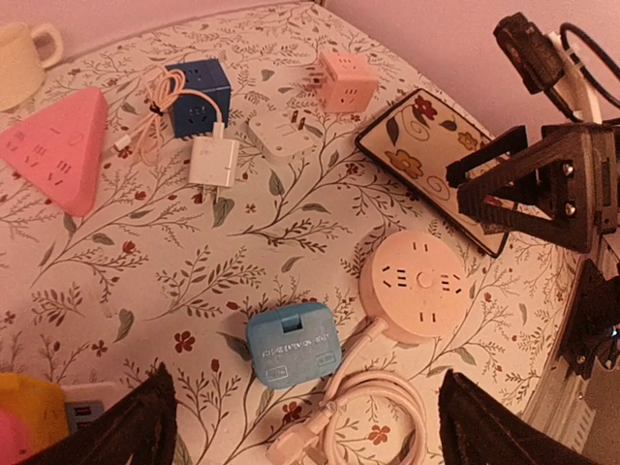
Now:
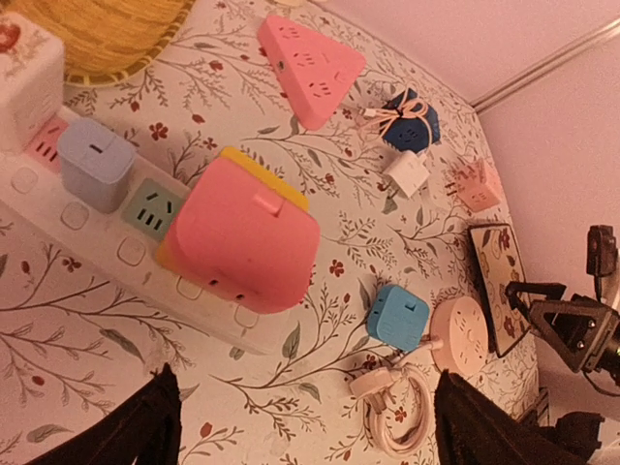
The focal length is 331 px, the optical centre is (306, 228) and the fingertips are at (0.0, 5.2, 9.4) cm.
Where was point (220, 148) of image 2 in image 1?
[19, 314]
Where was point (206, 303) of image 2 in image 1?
out of view
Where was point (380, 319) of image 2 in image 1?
[260, 369]
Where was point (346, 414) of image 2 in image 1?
out of view
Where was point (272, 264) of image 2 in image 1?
out of view
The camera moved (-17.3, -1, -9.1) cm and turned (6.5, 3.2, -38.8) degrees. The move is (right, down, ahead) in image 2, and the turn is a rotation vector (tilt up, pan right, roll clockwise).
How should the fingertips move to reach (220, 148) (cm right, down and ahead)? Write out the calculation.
In image 1: (19, 314)
Lens distortion: too large to triangulate
Depth ~ 27.1 cm
Right of the camera ~ -7.4 cm
Down from the camera ~ -6.8 cm
Offset = (right, down, depth) - fingertips = (-7.4, -6.8, 27.1) - (0.0, 5.2, 9.4) = (-7.4, -12.0, 17.7) cm
If I closed now, would that point be between the fingertips? no
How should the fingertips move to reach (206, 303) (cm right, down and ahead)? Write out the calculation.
In image 1: out of view, so can't triangulate
Depth ~ 19.4 cm
Right of the camera ~ -6.2 cm
Down from the camera ~ 4.7 cm
Offset = (right, down, depth) - fingertips = (-6.2, 4.7, 19.4) - (0.0, 5.2, 9.4) = (-6.2, -0.5, 10.0) cm
If I closed now, would that point be between the fingertips? no
